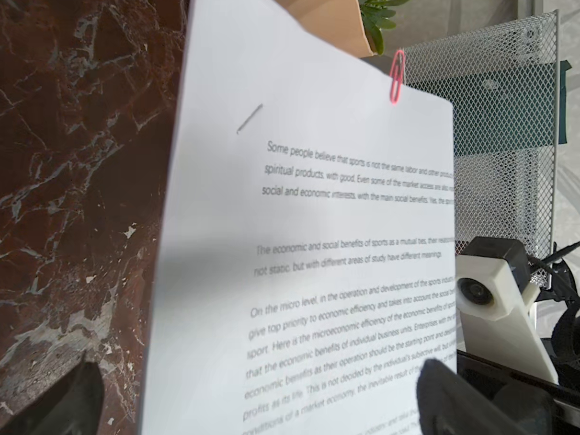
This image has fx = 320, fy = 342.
nearest pick (pixel (506,338), pixel (440,370))	pixel (440,370)
depth order pixel (511,163) vs pixel (349,394) - farther	pixel (511,163)
pixel (416,303) camera range	17.4 centimetres
depth at pixel (73,180)	22.9 centimetres
pixel (252,20) z distance from camera	10.8 centimetres
point-to-point distance pixel (416,303)–pixel (349,394)	5.5 centimetres
